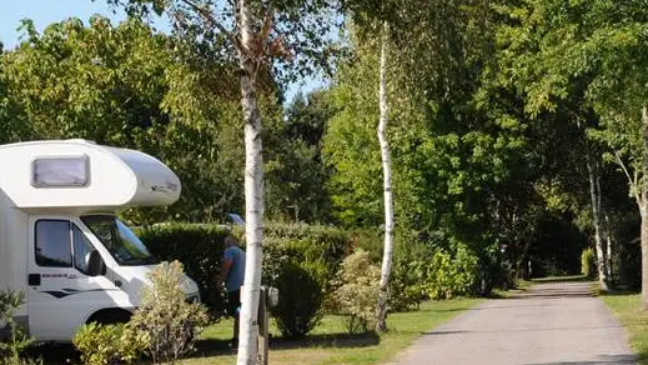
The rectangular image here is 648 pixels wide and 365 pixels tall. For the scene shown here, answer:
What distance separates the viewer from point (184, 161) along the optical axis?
41551mm

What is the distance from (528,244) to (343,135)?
51.2 feet

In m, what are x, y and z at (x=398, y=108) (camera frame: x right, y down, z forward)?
(1.53, -1.51, 23.91)

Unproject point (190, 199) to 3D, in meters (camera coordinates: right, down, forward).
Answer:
(-5.19, 0.67, 46.60)

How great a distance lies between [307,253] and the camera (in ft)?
78.5

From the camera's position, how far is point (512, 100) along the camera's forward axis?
3793 centimetres

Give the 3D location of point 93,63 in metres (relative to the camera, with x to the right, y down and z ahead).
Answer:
(-7.28, -3.77, 38.21)

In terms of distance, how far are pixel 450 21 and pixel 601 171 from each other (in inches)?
1127

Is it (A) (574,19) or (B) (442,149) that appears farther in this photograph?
(B) (442,149)

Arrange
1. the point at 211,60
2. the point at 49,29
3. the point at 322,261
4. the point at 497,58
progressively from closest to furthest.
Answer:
the point at 211,60
the point at 322,261
the point at 497,58
the point at 49,29

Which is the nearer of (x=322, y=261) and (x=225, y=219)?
(x=322, y=261)

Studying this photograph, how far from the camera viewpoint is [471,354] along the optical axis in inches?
731

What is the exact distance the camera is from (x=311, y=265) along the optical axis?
21934 millimetres

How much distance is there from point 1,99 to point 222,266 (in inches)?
528

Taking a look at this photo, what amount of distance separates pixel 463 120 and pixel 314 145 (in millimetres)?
31027

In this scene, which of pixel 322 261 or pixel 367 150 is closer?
pixel 322 261

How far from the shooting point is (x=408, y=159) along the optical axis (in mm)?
37670

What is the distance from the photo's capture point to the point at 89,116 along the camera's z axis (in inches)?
1504

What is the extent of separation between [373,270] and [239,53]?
11.0m

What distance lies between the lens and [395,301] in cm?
3127

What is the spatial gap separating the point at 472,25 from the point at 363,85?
2.75 meters

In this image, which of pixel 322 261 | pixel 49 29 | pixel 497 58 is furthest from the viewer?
pixel 49 29

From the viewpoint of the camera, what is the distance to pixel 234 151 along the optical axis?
158 feet
